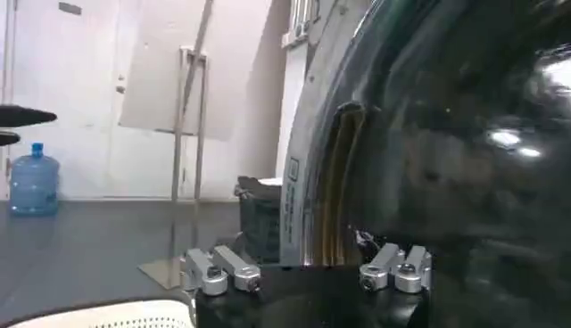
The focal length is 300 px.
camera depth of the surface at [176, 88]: 138.4 cm.
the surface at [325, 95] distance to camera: 27.0 cm.
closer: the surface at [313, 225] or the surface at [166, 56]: The surface at [313, 225].
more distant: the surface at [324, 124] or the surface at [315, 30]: The surface at [315, 30].
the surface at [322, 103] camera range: 27.2 cm.
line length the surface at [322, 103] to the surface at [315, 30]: 14.7 cm.
